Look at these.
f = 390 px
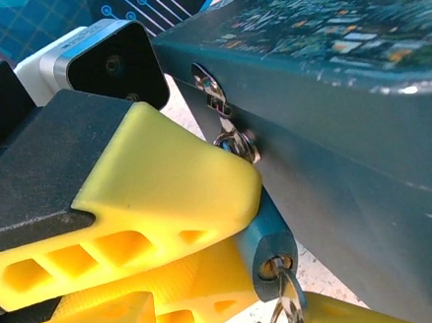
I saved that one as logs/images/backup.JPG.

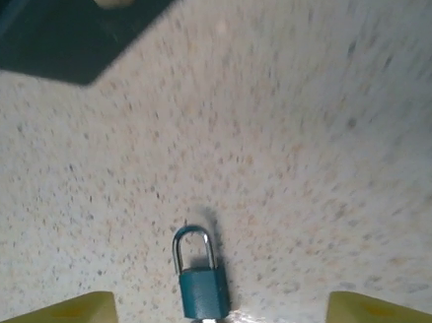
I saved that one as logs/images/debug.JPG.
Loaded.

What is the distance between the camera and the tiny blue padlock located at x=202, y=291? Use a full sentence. In camera coordinates, the tiny blue padlock located at x=202, y=291 has a depth of 19.1 cm.
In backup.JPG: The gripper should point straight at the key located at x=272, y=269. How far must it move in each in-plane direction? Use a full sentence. The lateral and vertical move bringing the gripper in line with the key located at x=272, y=269 is 1.1 cm to the right and 1.4 cm up.
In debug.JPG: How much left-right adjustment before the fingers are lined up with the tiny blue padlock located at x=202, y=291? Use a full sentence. The off-center distance of the tiny blue padlock located at x=202, y=291 from the gripper centerline is 0.8 cm to the left.
